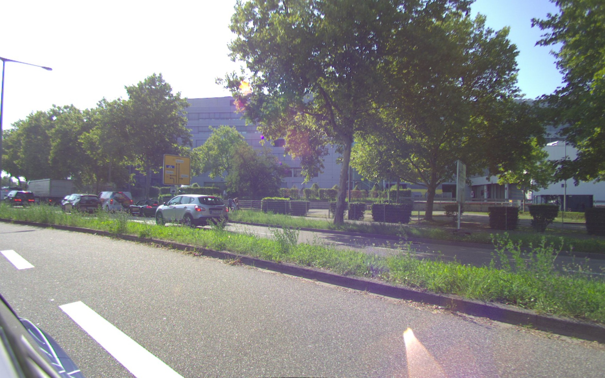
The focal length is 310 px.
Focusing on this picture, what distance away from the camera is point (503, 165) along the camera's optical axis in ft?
70.4

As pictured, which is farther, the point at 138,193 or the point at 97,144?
the point at 138,193

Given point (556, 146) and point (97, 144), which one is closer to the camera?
point (97, 144)

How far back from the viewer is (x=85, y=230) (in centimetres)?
1153

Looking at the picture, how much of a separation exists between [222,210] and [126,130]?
77.8ft

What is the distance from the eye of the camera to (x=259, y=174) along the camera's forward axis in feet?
140

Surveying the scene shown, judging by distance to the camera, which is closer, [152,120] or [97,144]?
[152,120]

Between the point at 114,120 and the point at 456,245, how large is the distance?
30.3 meters

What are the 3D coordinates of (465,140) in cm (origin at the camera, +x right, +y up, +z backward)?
(1299, 359, -2430)

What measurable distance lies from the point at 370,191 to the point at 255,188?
63.8ft

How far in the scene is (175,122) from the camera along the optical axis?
114ft

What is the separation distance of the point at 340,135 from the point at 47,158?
1960 inches

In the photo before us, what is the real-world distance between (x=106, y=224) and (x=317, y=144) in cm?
1236

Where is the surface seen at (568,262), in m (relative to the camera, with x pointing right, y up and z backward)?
(6.93, -1.84, -8.04)

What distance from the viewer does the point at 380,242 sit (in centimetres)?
1151

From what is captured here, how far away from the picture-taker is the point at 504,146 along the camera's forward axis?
61.0 ft

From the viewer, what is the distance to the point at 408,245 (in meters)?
10.9

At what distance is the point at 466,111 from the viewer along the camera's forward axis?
12259mm

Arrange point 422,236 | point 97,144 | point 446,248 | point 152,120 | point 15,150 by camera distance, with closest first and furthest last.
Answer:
point 446,248
point 422,236
point 152,120
point 97,144
point 15,150

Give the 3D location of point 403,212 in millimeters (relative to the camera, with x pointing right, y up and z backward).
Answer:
(7477, -1670, -22301)

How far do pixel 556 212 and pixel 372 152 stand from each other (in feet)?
36.4

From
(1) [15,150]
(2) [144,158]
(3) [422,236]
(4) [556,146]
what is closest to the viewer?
(3) [422,236]

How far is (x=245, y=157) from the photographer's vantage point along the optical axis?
42202mm
